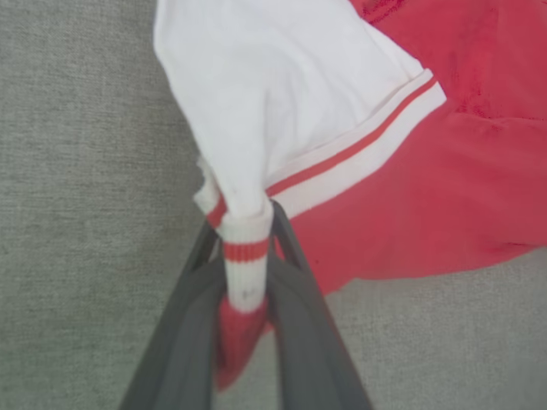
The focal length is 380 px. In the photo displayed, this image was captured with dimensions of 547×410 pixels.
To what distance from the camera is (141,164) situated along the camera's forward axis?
6.15 inches

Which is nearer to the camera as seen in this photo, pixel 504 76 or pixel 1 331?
pixel 1 331

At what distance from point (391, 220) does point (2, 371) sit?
171 mm

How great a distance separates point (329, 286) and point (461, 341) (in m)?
0.097

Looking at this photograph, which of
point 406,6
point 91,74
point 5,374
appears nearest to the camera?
point 5,374

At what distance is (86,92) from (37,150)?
0.102 feet

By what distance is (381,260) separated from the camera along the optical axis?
0.192 m

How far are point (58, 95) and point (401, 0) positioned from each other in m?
0.199

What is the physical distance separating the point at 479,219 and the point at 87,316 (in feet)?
0.672

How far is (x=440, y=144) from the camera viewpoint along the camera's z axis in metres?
0.211

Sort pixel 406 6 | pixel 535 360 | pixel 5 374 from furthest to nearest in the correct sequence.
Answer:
pixel 535 360
pixel 406 6
pixel 5 374

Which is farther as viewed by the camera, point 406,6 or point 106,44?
point 406,6

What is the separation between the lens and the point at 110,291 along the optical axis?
0.144m

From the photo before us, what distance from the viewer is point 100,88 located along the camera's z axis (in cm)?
15.5

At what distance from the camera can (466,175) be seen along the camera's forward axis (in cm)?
21.7

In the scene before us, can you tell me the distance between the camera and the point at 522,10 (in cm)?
28.4

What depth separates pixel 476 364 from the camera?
22.2cm

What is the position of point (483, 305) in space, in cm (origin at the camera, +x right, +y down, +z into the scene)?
(12.3, 5.9, 22.7)

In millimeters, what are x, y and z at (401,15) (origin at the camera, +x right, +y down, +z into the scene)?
(74, -110, 213)

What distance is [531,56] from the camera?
28.0 cm

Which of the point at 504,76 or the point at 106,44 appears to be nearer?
the point at 106,44

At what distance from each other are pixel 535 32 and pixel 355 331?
270mm

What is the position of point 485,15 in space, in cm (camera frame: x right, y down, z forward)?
(13.5, -12.1, 23.5)
